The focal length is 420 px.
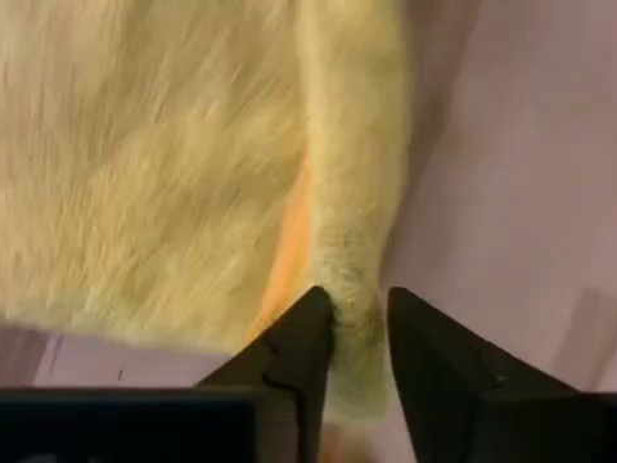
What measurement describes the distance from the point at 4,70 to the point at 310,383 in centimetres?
11.5

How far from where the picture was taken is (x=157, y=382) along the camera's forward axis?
13.3cm

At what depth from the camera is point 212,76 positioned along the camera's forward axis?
12.2 centimetres

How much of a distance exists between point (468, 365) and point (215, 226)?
85 mm

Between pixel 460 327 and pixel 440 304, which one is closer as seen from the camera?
pixel 460 327

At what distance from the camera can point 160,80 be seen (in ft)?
0.392

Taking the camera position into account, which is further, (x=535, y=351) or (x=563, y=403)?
(x=535, y=351)

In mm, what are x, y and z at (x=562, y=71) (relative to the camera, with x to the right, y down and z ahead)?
(91, -58, 145)

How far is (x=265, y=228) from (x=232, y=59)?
1.97 inches

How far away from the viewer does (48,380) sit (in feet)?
0.415

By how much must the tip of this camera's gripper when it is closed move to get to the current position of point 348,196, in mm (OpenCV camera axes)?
(-4, -30, 4)

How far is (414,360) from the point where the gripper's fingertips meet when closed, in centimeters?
3.1

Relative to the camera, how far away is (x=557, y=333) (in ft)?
0.518

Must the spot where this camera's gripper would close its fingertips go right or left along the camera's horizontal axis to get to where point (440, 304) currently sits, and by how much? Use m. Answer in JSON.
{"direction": "right", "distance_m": 0.032}

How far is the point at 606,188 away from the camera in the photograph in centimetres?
15.4

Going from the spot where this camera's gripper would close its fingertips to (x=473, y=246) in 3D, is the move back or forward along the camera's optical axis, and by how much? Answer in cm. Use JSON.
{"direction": "forward", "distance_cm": 3.8}

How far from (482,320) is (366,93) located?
0.303 feet

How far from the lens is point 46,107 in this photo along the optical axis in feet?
0.377

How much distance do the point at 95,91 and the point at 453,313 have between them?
0.134 meters

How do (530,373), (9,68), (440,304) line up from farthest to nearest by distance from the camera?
(440,304) > (9,68) > (530,373)

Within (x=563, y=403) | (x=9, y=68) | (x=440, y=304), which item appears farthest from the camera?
(x=440, y=304)

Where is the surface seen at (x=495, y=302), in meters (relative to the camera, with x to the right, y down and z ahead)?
(0.070, 0.027, 0.151)

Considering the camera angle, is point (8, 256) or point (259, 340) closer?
point (259, 340)

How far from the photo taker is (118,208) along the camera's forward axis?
121mm

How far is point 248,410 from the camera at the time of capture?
0.035 m

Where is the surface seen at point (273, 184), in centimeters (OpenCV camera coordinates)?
(-1.1, -1.4, 12.8)

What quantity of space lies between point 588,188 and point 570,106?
32 mm
